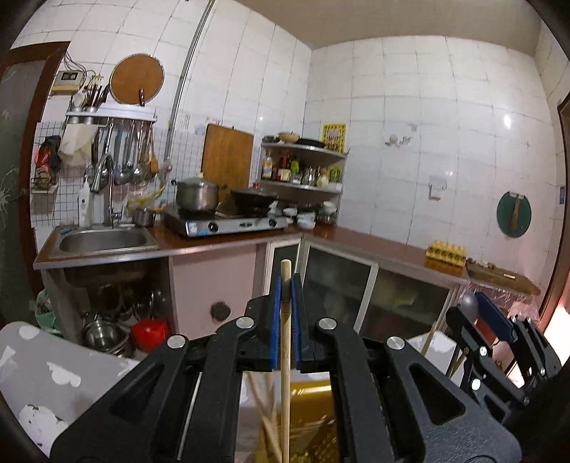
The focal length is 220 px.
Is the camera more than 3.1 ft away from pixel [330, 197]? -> Yes.
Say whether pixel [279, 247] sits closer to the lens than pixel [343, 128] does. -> Yes.
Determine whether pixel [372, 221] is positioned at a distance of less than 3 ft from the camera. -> No.
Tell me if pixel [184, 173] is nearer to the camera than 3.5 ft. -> No.
